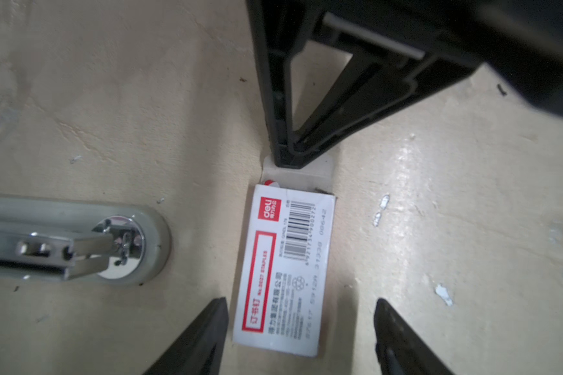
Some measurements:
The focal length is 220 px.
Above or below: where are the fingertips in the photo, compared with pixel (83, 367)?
Above.
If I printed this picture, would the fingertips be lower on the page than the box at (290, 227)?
Yes.
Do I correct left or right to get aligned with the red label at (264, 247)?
Left.
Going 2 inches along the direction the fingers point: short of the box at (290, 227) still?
No.
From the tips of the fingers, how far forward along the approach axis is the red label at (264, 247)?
0.8 inches.
